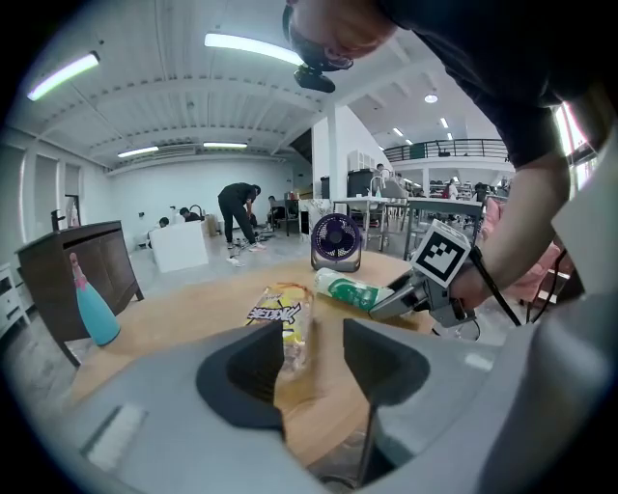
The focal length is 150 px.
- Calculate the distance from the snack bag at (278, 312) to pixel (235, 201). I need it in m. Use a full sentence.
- In the real scene, the snack bag at (278, 312) and pixel (235, 201) are separated by 2.4 m, point to point.
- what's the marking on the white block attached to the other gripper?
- it has a black and white square marker pattern, like a simple qr code.
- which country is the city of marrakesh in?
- morocco
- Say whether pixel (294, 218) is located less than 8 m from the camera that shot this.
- yes
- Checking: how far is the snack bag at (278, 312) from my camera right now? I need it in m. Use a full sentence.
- The snack bag at (278, 312) sits 0.2 m from the camera.
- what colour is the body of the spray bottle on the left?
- light blue
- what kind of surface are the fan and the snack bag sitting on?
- a light wooden tabletop
